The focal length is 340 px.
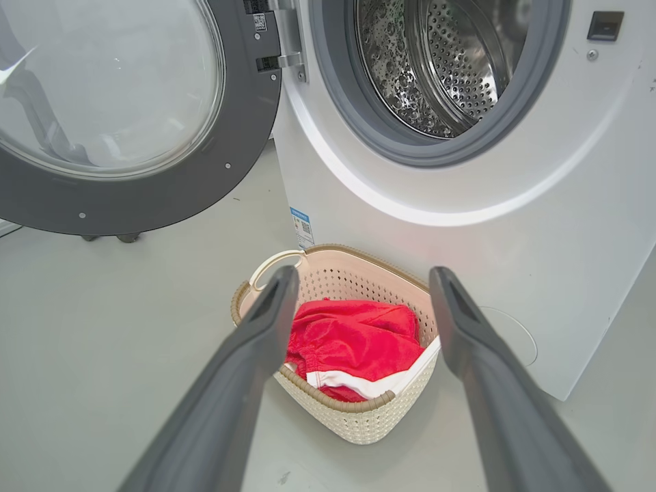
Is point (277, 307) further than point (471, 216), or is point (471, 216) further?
point (471, 216)

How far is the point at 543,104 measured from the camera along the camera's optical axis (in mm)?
311

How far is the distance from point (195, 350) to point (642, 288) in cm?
85.2

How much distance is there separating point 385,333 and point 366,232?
0.554 ft

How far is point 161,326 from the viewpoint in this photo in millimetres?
646

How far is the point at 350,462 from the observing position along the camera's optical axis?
15.91 inches

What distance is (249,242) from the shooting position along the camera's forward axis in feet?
2.794

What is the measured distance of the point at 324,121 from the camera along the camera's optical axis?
0.507m

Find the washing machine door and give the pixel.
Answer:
[78,102]

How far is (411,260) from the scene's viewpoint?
19.52 inches

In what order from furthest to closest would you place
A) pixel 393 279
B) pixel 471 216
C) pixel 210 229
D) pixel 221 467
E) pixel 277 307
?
pixel 210 229 > pixel 393 279 > pixel 471 216 > pixel 277 307 > pixel 221 467

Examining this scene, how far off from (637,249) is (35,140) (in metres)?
0.524

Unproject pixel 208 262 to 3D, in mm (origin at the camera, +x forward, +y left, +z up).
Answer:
(809, 282, -39)

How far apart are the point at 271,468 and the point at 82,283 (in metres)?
0.645

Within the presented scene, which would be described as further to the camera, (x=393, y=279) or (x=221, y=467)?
(x=393, y=279)

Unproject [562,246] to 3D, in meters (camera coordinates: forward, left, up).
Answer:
(0.333, -0.245, 0.000)

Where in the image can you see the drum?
(452,61)

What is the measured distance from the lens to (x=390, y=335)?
0.443 meters

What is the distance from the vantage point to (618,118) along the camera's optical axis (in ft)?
0.853
